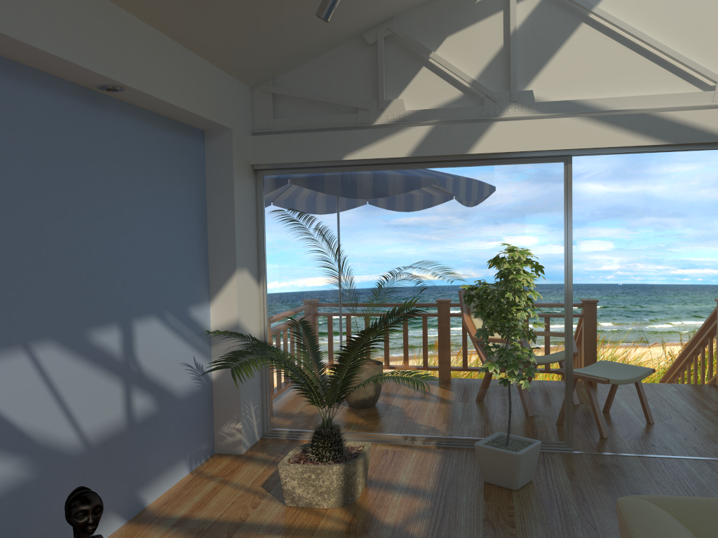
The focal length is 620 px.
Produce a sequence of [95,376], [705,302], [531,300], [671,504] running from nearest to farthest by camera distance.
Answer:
[671,504]
[95,376]
[531,300]
[705,302]

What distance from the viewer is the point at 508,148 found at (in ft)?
13.3

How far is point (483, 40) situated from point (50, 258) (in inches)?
118

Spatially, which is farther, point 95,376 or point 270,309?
point 270,309

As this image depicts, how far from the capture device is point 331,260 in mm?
4472

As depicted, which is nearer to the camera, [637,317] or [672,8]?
[672,8]

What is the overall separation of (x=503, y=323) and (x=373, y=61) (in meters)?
2.07

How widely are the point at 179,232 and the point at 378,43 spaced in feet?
6.07

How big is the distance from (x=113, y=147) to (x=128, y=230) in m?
0.44

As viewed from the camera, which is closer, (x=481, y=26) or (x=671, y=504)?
(x=671, y=504)

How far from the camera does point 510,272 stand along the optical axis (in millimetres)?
3665

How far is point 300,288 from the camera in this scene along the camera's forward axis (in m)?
4.53

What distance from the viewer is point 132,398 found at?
330 centimetres

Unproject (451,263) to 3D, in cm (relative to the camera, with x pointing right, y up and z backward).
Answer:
(64, 4, -430)

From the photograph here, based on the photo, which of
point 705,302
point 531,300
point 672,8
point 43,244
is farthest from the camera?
point 705,302

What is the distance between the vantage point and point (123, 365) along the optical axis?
3224 millimetres

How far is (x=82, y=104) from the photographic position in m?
2.92

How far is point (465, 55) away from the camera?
13.7ft

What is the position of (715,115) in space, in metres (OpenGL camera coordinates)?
(2.18, 0.94, -3.80)

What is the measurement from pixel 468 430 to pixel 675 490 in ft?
4.34

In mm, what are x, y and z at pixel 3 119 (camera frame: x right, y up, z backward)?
(-1401, 589, -2448)

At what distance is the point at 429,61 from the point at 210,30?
1537mm

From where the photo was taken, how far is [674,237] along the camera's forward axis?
9.94 meters
